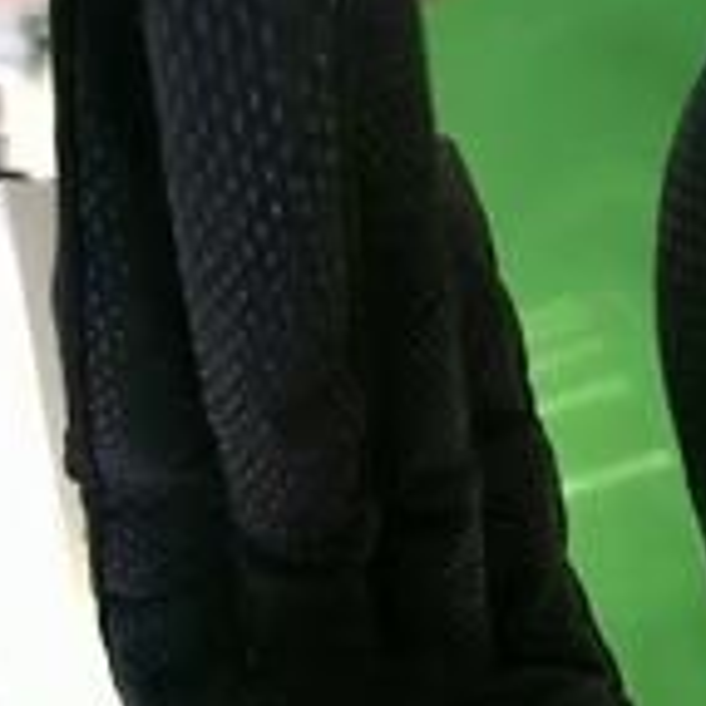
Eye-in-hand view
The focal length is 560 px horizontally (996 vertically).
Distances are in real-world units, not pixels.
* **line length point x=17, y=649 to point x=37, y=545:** 0.34 m
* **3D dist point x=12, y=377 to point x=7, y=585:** 0.60 m
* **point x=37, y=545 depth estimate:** 2.83 m
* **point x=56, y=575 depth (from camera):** 2.82 m
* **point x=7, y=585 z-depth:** 2.87 m
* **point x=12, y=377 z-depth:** 2.81 m
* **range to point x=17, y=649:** 2.87 m
